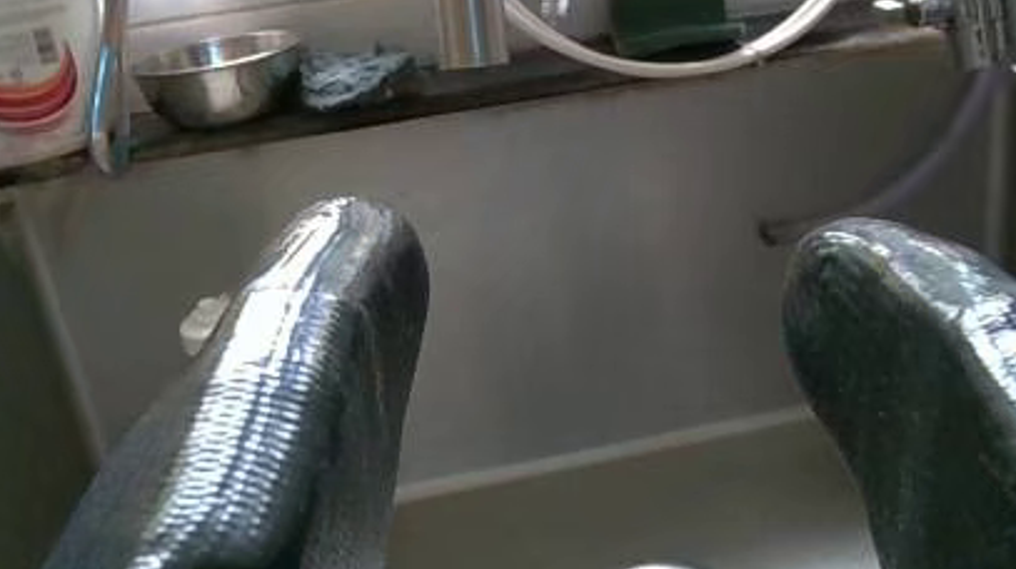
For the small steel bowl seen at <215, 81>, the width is 8 centimeters.
